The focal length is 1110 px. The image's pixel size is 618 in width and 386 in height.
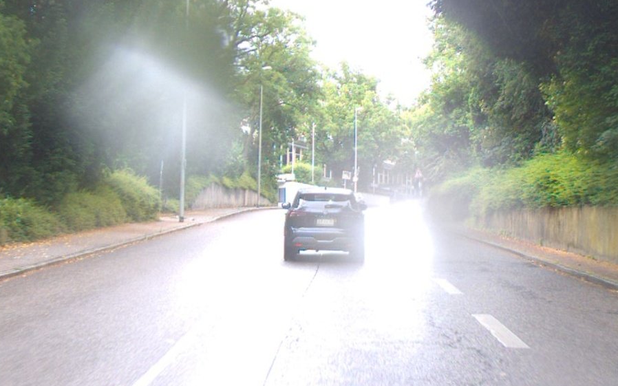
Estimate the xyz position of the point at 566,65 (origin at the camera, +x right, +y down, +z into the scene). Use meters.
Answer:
(5.50, -2.61, 23.57)

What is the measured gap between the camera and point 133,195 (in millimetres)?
44660

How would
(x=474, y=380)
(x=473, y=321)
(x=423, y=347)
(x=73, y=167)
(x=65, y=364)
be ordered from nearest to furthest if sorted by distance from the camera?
(x=474, y=380), (x=65, y=364), (x=423, y=347), (x=473, y=321), (x=73, y=167)

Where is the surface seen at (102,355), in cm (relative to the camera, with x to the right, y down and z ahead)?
(-195, 146, 1063)

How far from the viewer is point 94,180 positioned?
40.8m

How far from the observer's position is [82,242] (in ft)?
98.5

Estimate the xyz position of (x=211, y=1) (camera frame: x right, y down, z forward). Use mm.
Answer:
(-5365, -10116, 61875)

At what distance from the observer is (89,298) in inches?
635

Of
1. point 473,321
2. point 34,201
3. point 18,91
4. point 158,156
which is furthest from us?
point 158,156

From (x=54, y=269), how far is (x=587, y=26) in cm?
1175

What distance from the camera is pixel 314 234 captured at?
78.6 feet

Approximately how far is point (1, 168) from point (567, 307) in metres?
21.1

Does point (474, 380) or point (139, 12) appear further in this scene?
point (139, 12)

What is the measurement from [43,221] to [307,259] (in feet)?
31.7

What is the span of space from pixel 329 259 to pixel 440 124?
43.3 metres

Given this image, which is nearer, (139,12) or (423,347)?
(423,347)

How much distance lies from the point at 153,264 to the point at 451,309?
32.6 ft

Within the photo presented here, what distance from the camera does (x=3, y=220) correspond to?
91.1 ft

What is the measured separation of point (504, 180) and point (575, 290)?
21.7 meters

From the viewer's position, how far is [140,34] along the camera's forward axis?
3333cm

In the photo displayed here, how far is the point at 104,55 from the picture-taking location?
3194 centimetres

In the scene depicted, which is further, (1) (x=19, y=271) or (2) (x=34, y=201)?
(2) (x=34, y=201)

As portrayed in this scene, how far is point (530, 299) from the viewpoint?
16.1m
